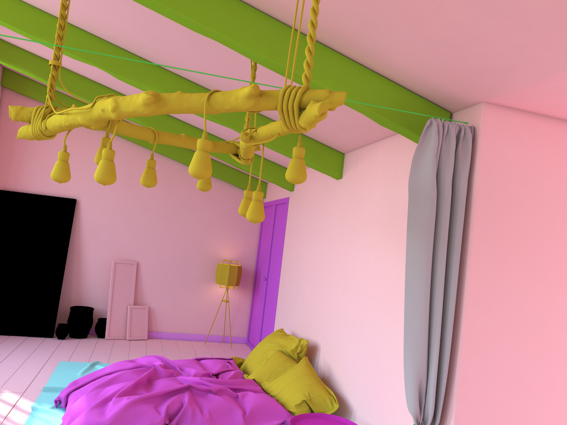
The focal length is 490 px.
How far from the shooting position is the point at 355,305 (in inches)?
186

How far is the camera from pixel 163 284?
8.49 meters

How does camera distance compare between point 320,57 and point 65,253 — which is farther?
point 65,253

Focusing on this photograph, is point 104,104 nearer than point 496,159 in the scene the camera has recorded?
Yes

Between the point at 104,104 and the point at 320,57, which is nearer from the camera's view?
the point at 104,104

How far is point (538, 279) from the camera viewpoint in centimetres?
333

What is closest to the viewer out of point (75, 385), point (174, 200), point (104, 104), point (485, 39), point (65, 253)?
point (104, 104)

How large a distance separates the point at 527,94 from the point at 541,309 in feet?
4.71

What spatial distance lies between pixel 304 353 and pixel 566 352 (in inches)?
109

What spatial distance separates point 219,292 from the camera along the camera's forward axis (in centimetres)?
876

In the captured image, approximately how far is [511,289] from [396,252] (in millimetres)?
1024

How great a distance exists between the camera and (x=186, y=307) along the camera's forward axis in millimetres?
8593

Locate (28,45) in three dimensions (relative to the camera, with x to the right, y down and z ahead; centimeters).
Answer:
(-312, -212, 600)

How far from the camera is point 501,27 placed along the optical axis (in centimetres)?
247

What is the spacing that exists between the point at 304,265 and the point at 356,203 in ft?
5.25

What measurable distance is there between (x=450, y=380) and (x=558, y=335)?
85 cm

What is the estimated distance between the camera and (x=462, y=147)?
3266 mm

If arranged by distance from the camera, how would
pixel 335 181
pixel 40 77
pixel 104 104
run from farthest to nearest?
pixel 40 77 → pixel 335 181 → pixel 104 104

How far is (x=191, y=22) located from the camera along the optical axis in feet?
10.2

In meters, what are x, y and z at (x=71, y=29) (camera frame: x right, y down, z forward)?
(-2.04, -1.82, 4.73)

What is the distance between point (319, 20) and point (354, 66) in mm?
451

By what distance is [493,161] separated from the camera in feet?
10.7

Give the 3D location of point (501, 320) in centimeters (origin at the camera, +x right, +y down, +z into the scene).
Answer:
(144, 68, 324)
